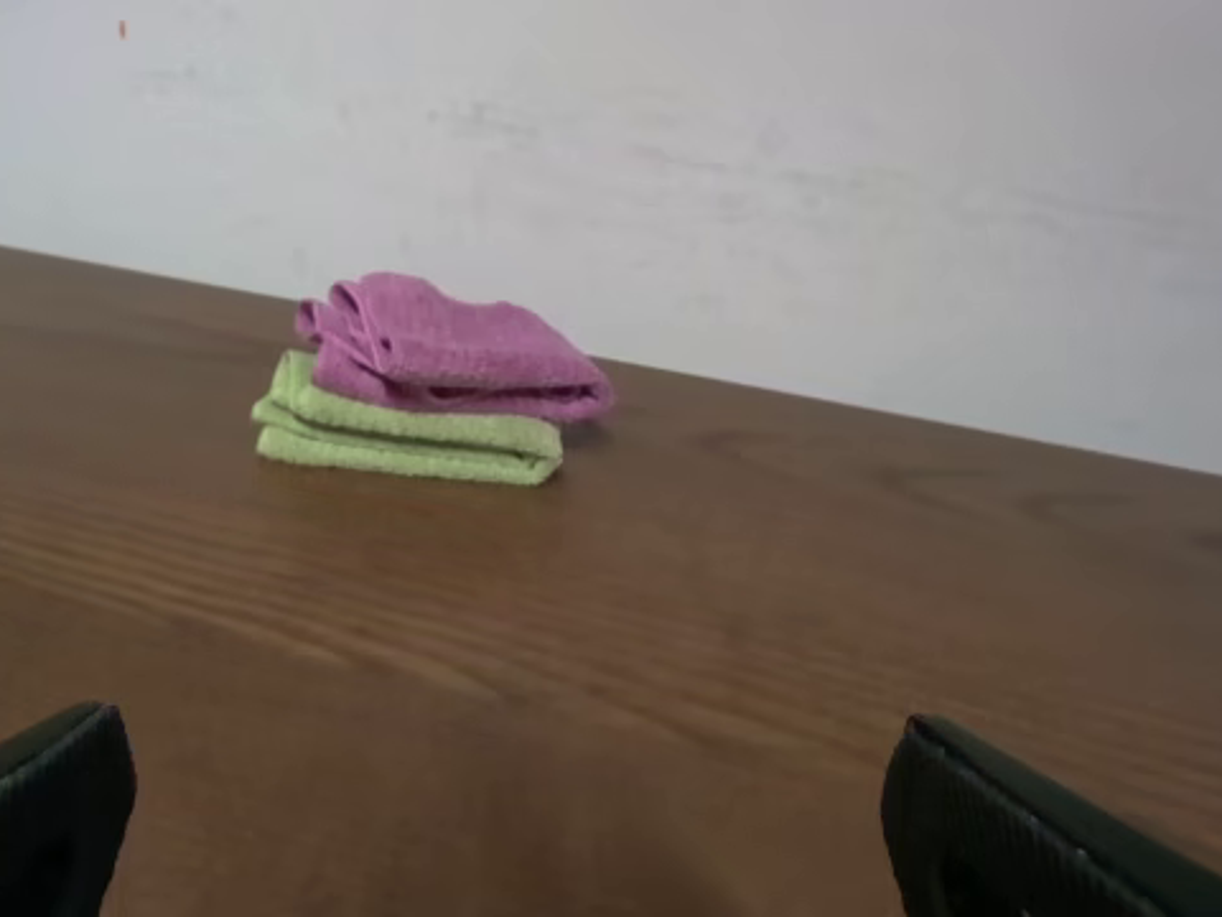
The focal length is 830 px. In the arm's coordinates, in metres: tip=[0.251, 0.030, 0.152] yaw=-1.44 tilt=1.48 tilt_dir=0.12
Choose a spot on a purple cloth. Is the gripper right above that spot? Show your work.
Purple cloth: at (426, 352)
Where the gripper would land: below the picture
Gap right in the picture ≈ -0.026 m
Gap up in the picture ≈ 0.319 m
Picture right, in the arm's axes = (cos(yaw), sin(yaw)) = (cos(-1.44), sin(-1.44)) = (0.130, -0.991)
Picture up, in the arm's axes = (-sin(yaw), cos(yaw)) = (0.991, 0.130)
Move = gap right × picture right + gap up × picture up = -0.026 × (0.130, -0.991) + 0.319 × (0.991, 0.130) = (0.313, 0.067) m
Target = tip + move = (0.251, 0.030) + (0.313, 0.067) = (0.564, 0.097) m
Distance to move = √(0.313² + 0.067²) = 0.320 m
Lined up (within 0.02 m)? 0.320 ≥ 0.02, so no
